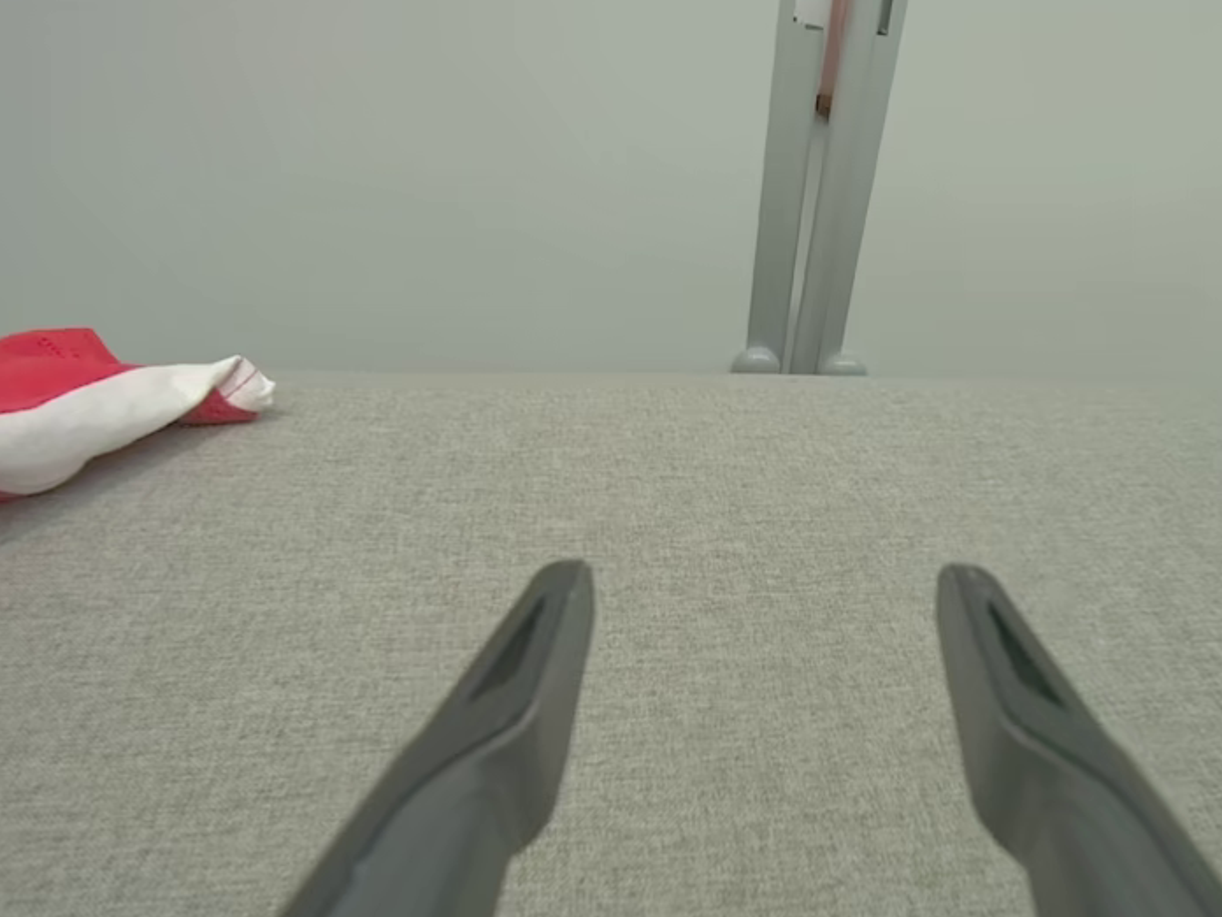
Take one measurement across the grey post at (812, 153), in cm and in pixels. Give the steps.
True span ≈ 7.7 cm
Edge pixels: (766, 148), (874, 161)
Apparent span = √((874 − 766)² + (161 − 148)²) = 109 px
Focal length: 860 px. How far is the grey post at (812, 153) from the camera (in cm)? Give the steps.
Distance from the camera = focal length × true span / apparent span = 860 × 7.7 / 109 = 60.8 cm
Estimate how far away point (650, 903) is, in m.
0.16
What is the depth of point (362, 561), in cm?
23.5
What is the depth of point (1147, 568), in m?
0.27
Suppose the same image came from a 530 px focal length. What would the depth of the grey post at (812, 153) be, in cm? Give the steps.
Distance from the camera = focal length × true span / apparent span = 530 × 7.7 / 109 = 37.4 cm
